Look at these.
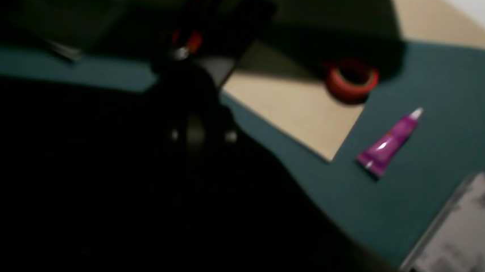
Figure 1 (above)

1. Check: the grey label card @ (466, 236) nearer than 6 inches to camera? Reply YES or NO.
NO
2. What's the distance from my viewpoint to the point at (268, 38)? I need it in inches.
13.6
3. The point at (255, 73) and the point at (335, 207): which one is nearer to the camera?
point at (335, 207)
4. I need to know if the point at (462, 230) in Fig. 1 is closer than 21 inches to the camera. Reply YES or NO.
YES
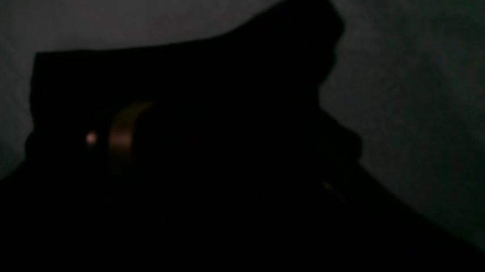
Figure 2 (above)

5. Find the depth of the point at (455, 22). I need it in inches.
3.9
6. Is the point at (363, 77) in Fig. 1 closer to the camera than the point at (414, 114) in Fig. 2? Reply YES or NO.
NO
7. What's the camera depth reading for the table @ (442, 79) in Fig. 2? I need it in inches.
3.9
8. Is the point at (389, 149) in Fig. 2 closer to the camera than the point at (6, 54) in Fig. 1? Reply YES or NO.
YES
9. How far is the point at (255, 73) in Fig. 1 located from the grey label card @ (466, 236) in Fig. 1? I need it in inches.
8.7
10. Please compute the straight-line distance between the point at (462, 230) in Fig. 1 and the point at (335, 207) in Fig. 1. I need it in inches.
3.6
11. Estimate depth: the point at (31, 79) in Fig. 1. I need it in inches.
10.6
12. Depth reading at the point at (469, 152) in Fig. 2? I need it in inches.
3.8
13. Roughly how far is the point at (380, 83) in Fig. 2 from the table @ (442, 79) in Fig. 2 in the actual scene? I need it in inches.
0.6
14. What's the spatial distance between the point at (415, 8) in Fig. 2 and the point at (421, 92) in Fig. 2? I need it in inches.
1.0
